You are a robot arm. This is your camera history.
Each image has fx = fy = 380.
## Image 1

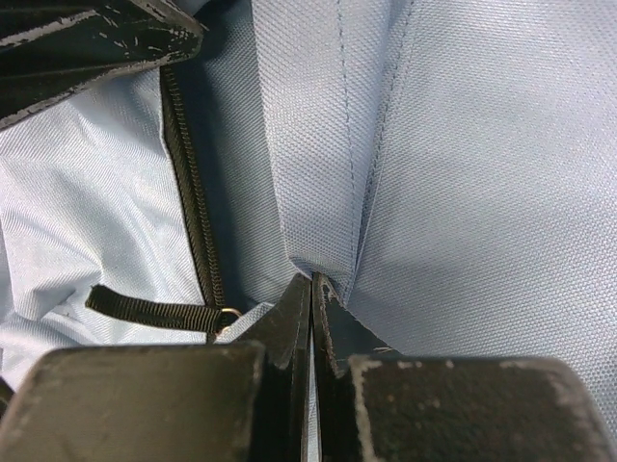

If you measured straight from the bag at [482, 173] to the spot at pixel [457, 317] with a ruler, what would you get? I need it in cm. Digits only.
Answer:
5.2
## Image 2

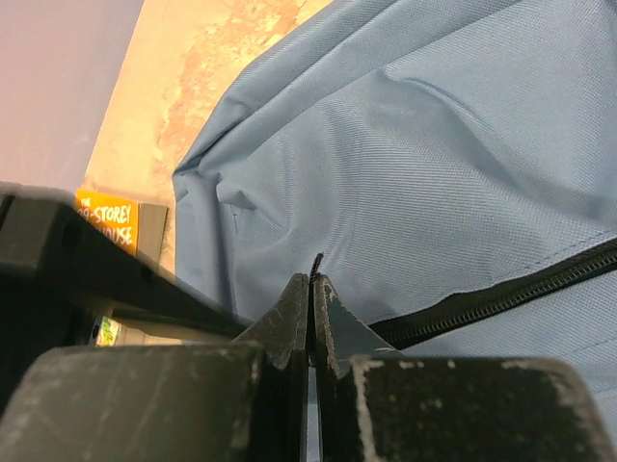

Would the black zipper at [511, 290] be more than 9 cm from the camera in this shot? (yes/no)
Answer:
Yes.
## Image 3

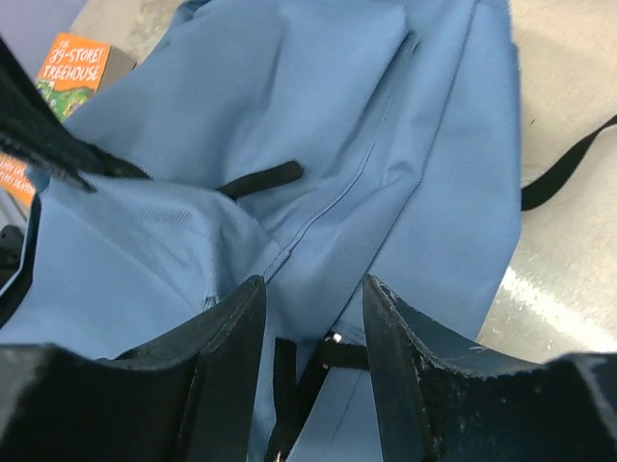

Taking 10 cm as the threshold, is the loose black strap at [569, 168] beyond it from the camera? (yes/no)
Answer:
Yes.
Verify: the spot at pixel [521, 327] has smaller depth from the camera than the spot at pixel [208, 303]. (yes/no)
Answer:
No.
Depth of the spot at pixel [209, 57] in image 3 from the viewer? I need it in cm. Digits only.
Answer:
19.8
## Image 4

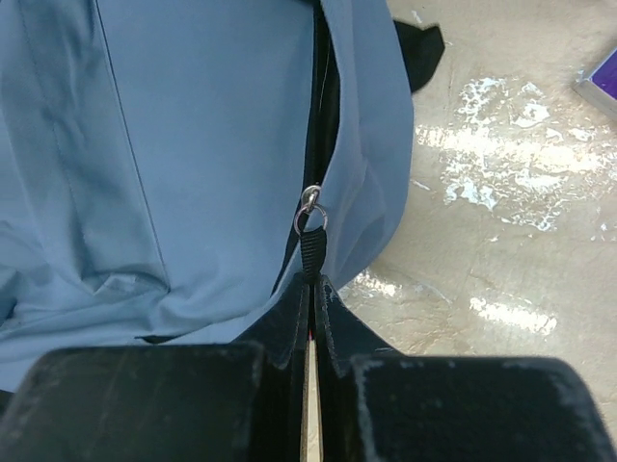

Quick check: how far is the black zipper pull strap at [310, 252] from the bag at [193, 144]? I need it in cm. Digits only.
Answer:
13.7
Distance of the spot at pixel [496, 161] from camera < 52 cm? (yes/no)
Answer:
Yes.
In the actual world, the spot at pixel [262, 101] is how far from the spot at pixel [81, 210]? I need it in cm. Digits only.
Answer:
15.1
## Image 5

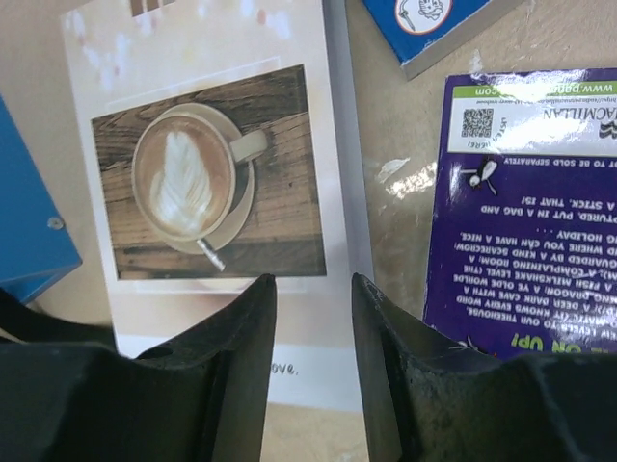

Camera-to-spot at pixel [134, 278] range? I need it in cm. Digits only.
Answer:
21.7
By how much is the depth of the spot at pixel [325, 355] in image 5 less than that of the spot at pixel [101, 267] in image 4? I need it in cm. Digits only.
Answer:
8.5
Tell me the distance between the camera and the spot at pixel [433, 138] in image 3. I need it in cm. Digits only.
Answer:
18.8
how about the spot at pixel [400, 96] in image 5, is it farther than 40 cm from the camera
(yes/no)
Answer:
No.
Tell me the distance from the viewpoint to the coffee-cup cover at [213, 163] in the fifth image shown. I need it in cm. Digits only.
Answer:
18.6
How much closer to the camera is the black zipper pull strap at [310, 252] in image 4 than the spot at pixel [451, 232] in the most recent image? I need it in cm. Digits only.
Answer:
3.7
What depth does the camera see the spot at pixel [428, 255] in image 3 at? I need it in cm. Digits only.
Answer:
18.5
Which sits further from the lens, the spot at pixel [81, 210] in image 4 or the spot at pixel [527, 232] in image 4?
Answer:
spot at pixel [81, 210] in image 4
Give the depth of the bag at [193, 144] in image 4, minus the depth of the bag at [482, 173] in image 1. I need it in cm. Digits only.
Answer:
10.4
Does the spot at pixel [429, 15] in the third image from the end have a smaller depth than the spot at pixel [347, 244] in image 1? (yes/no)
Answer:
No.
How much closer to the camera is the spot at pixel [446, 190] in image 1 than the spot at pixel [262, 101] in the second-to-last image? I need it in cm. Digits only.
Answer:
8.5
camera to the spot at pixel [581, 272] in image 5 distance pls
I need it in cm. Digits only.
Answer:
15.6
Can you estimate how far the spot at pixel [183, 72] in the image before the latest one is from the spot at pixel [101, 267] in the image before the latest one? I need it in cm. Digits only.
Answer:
14.6
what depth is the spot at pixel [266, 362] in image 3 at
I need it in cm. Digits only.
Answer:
16.9
